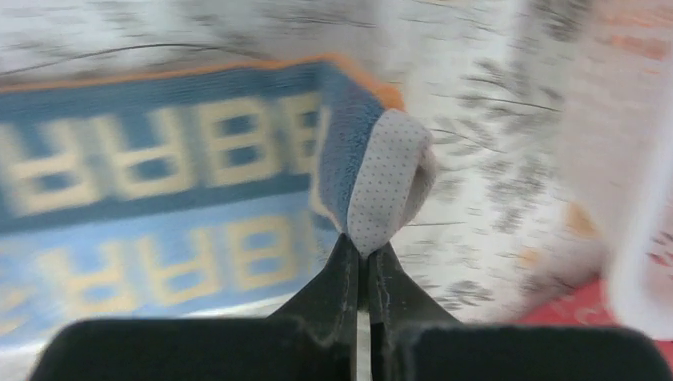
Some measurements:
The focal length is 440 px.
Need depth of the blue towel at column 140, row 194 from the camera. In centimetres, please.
approx. 21.6 centimetres
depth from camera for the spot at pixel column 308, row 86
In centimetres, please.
approx. 20.3 centimetres
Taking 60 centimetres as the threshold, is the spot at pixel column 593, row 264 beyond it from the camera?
no
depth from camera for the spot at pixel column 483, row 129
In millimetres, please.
approx. 230 millimetres
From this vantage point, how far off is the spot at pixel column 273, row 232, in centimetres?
approx. 23.6 centimetres
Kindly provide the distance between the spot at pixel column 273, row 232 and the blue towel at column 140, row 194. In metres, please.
approx. 0.067 metres
